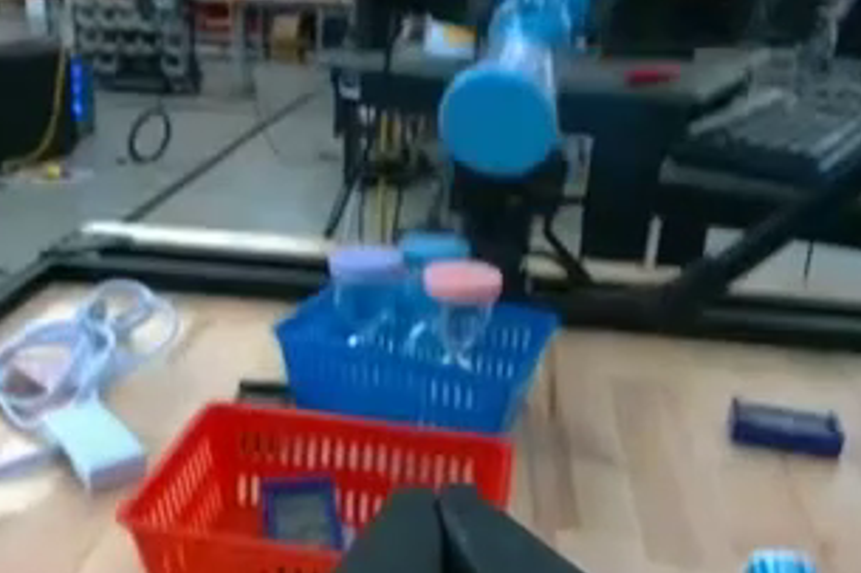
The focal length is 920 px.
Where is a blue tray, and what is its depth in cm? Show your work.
Location: (362, 379)
Edge pixels: (284, 350), (534, 372)
Apparent size = √((534 - 284)² + (372 - 350)²) = 251 px
Physical size ≈ 14.9 cm
Depth = focal length · physical size / apparent size = 920 · 14.9 / 251 = 54.6 cm
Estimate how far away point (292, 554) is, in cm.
35.0
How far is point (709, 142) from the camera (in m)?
0.961
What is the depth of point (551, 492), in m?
0.500
